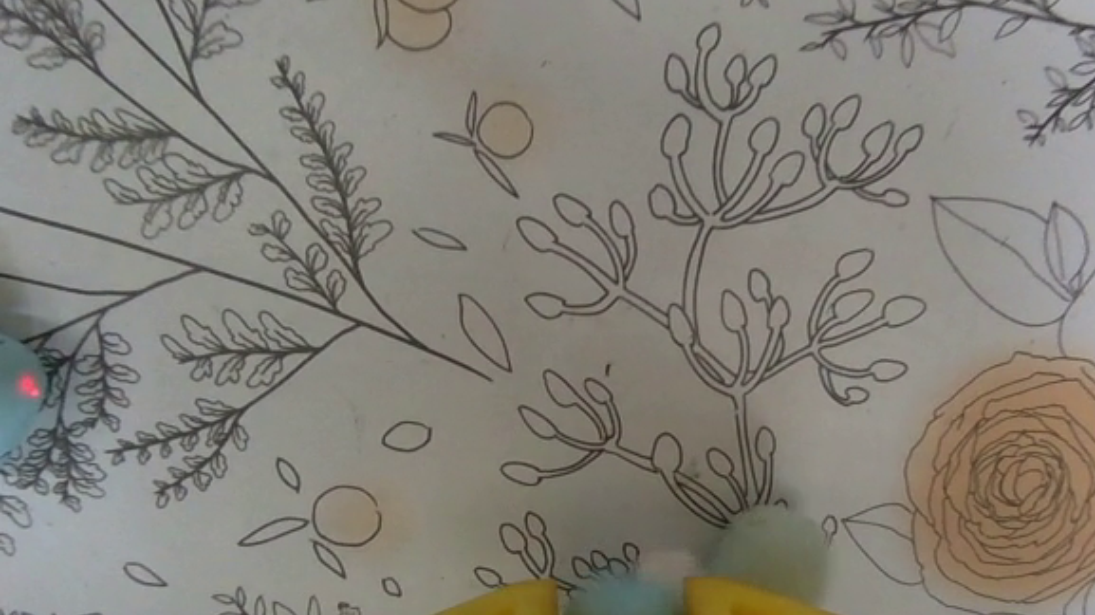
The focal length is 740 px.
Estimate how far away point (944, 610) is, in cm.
11.0
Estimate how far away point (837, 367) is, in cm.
10.2
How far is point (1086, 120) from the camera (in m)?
0.099
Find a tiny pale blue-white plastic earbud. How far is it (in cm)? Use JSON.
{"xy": [23, 376], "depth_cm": 8.5}
